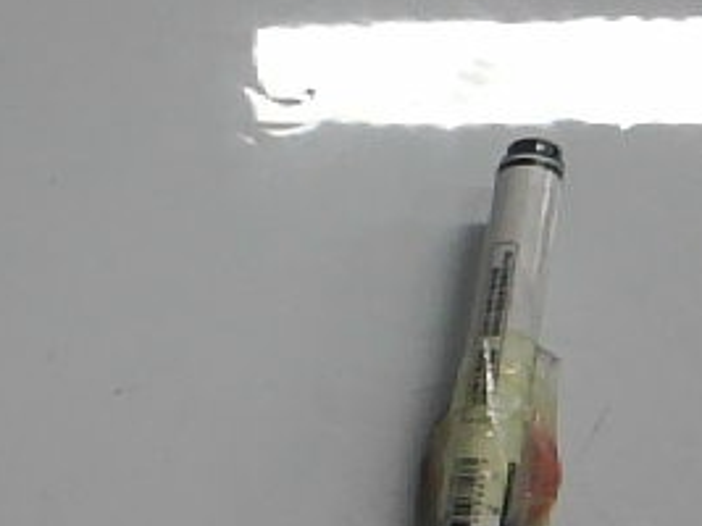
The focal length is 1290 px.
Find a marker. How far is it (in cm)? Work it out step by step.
Location: (485, 427)
Edge pixels: (437, 429), (526, 440)
Size in pixels = sqrt((526 - 437)**2 + (440 - 429)**2) = 90 px
True size ~ 1.9 cm
Distance from the camera = focal length * true size / size in pixels = 1290 * 1.9 / 90 = 27.2 cm
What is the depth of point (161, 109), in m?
0.321
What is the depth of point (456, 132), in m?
0.324
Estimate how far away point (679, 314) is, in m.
0.315
